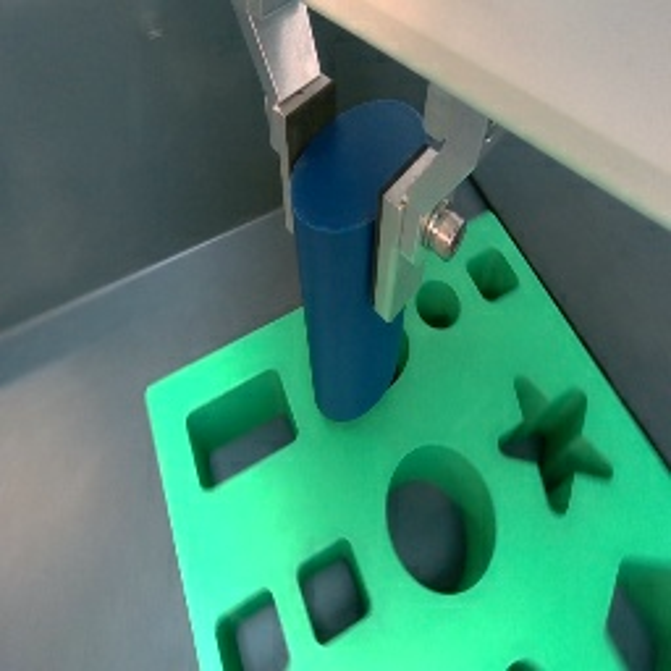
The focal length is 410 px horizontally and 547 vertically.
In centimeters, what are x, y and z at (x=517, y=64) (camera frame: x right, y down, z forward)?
(3.1, -3.3, 6.6)

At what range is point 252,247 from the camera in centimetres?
32.8

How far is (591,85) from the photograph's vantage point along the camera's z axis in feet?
0.198

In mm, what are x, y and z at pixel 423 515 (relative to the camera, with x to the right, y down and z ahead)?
(58, 82, 247)

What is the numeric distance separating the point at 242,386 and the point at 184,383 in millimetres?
32

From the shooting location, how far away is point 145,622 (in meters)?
0.226

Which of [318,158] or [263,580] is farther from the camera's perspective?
[263,580]

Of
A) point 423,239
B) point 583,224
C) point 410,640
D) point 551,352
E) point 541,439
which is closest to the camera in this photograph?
point 423,239

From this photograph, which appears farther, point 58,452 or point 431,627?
point 58,452

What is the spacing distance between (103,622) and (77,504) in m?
0.057

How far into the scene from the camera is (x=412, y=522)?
0.246 metres

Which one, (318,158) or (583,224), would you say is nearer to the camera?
(318,158)

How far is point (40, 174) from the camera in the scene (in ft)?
0.803

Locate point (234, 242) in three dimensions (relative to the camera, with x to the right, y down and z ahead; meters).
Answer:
(-0.075, -0.056, 0.330)

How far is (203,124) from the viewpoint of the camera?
10.62 inches

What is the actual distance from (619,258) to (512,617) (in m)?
0.196

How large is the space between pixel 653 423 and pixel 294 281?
0.250 m

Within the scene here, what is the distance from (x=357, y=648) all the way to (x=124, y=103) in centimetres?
25.4

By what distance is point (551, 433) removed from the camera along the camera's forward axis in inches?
9.93

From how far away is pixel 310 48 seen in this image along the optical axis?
0.421 feet

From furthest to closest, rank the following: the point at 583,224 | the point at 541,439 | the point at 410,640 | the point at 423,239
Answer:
the point at 583,224 → the point at 541,439 → the point at 410,640 → the point at 423,239

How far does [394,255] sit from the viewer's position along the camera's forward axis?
0.388 feet

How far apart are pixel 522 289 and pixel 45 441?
1.031ft
